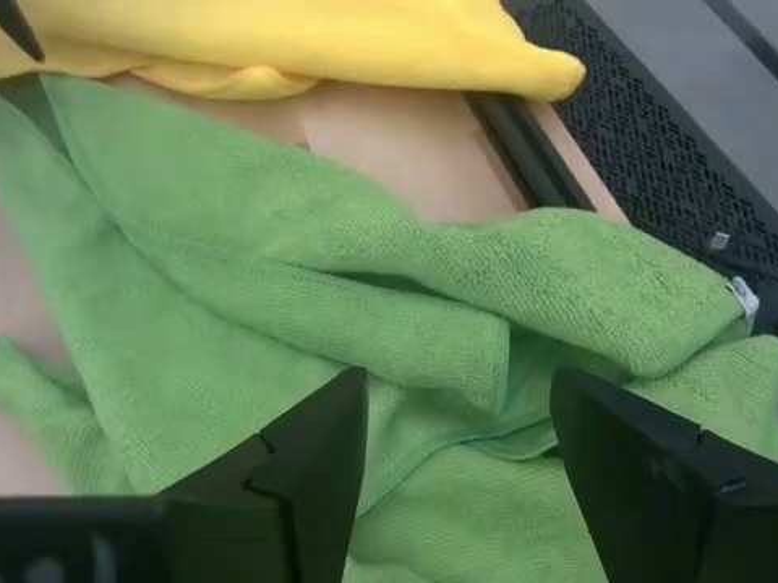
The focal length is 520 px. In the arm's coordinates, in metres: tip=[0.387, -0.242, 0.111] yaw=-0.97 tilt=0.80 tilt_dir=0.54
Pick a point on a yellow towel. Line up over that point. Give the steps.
Yellow towel: at (222, 49)
Spot straight below the gripper: (420, 455)
Gap right in the picture ≈ -0.108 m
Gap up in the picture ≈ 0.211 m
Picture right, in the arm's axes = (cos(yaw), sin(yaw)) = (cos(-0.97), sin(-0.97)) = (0.565, -0.825)
Picture up, in the arm's axes = (-sin(yaw), cos(yaw)) = (0.825, 0.565)
Move = gap right · picture right + gap up · picture up = -0.108 · (0.565, -0.825) + 0.211 · (0.825, 0.565) = (0.113, 0.208) m
Goal = tip + move = (0.387, -0.242) + (0.113, 0.208) = (0.500, -0.034) m
Length of the move = √(0.113² + 0.208²) = 0.237 m
Lined up before moving (within 0.02 m)? 0.237 ≥ 0.02, so no
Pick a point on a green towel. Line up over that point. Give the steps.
Green towel: at (243, 274)
Spot straight below the gripper: (420, 455)
Gap right in the picture ≈ -0.075 m
Gap up in the picture ≈ 0.072 m
Picture right, in the arm's axes = (cos(yaw), sin(yaw)) = (cos(-0.97), sin(-0.97)) = (0.565, -0.825)
Picture up, in the arm's axes = (-sin(yaw), cos(yaw)) = (0.825, 0.565)
Move = gap right · picture right + gap up · picture up = -0.075 · (0.565, -0.825) + 0.072 · (0.825, 0.565) = (0.017, 0.103) m
Goal = tip + move = (0.387, -0.242) + (0.017, 0.103) = (0.404, -0.139) m
Length of the move = √(0.017² + 0.103²) = 0.104 m
Lined up before moving (within 0.02 m)? 0.104 ≥ 0.02, so no
